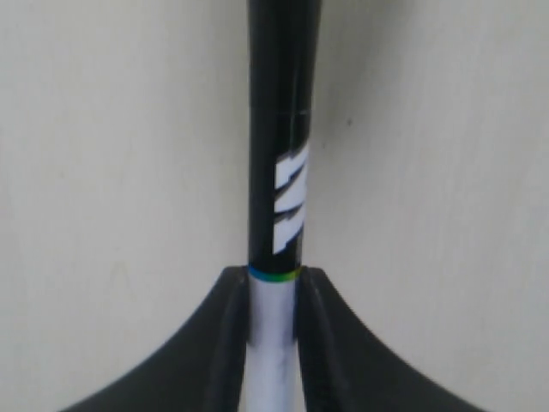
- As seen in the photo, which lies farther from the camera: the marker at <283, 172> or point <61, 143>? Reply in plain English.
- Comparing the marker at <283, 172> with point <61, 143>, the object at greater depth is point <61, 143>.
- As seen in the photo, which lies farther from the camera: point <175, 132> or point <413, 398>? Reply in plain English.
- Comparing point <175, 132> with point <413, 398>, the object at greater depth is point <175, 132>.
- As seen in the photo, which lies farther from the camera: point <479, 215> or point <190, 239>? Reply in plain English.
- Comparing point <479, 215> with point <190, 239>, the object at greater depth is point <190, 239>.
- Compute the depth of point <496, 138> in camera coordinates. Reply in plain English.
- Point <496, 138> lies at roughly 13.2 cm from the camera.
